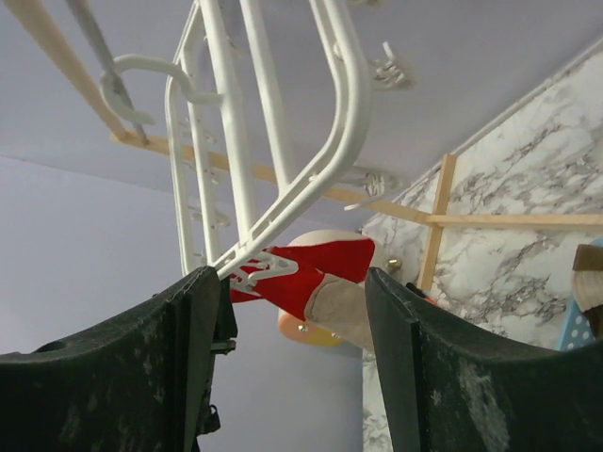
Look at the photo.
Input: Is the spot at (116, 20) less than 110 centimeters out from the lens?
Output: yes
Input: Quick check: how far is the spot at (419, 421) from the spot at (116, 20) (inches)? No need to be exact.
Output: About 23 inches, straight-line.
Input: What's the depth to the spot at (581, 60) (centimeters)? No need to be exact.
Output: 52 centimeters from the camera.
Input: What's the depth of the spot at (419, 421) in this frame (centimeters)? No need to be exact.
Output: Roughly 8 centimeters from the viewpoint.
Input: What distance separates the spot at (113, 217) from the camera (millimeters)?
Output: 870 millimeters or so.
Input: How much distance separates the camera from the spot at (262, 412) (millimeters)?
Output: Estimated at 821 millimeters.
